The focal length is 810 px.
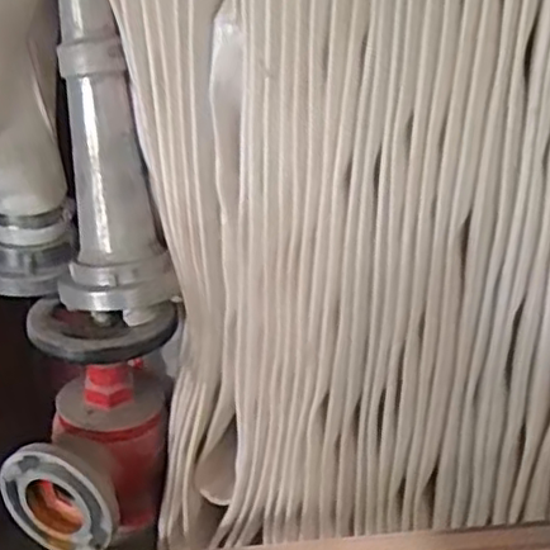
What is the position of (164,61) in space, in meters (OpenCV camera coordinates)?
(-0.075, -0.140, 0.554)

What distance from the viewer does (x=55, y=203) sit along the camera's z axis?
668 millimetres

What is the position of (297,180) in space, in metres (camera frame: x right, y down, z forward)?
(0.013, -0.058, 0.528)

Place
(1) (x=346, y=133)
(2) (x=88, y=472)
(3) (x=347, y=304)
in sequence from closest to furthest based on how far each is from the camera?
(1) (x=346, y=133), (3) (x=347, y=304), (2) (x=88, y=472)

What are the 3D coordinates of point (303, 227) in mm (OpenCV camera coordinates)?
(18, -30, 542)

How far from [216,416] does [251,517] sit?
0.092 meters

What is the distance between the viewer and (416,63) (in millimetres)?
467

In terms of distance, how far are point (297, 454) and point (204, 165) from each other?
0.228m

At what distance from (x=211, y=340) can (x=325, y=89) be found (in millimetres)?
202

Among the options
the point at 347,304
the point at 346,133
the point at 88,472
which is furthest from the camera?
the point at 88,472

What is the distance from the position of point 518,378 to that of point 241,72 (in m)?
0.261

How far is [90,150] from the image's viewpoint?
0.607 m

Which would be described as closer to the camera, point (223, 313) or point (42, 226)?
point (223, 313)

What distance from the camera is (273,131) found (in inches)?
20.38

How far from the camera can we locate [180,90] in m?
0.552

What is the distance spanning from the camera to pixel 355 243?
1.738 ft

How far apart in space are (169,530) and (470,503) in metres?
0.262

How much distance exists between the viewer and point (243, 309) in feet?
1.918

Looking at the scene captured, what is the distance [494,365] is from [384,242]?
4.29 inches

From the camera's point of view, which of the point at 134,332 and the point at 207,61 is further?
the point at 134,332

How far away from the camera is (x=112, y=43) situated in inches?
23.30

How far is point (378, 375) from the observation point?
56.8 centimetres

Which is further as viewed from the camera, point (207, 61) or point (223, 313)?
point (223, 313)
